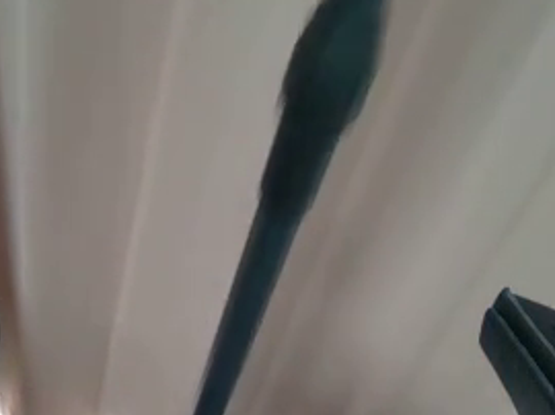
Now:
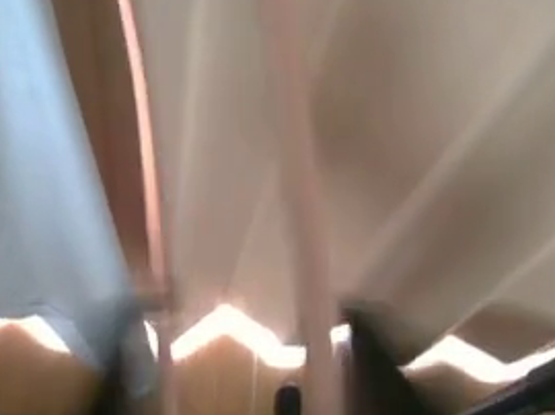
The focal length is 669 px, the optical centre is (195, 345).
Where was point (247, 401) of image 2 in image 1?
out of view
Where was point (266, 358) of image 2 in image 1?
out of view
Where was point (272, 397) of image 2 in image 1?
out of view
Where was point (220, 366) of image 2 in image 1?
out of view
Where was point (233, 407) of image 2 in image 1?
out of view
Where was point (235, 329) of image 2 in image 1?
out of view
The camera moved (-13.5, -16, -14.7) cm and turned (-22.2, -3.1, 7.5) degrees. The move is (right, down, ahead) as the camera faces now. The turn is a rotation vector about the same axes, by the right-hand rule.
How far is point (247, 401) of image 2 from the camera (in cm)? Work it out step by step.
Match in image 1: out of view, so can't triangulate
Depth by eye: about 98.8 cm
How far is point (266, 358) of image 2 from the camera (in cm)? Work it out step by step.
Match in image 1: out of view, so can't triangulate
Depth by eye: about 100.6 cm
